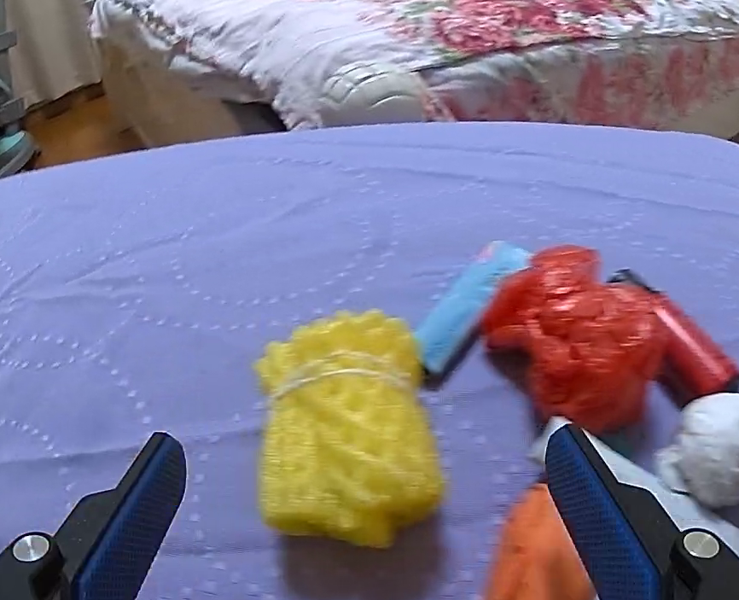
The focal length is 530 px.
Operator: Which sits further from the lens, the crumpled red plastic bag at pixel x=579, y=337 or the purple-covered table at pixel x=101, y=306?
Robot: purple-covered table
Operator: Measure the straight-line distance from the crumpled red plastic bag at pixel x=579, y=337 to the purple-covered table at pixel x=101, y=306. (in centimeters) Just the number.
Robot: 21.0
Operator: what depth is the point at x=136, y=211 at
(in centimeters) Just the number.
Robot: 29.1
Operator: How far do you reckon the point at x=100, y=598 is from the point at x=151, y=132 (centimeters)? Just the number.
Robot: 162.7
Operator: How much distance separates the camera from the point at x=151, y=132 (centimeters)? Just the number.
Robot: 145.7
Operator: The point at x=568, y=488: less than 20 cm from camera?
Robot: yes
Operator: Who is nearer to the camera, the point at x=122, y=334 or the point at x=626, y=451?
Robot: point at x=626, y=451
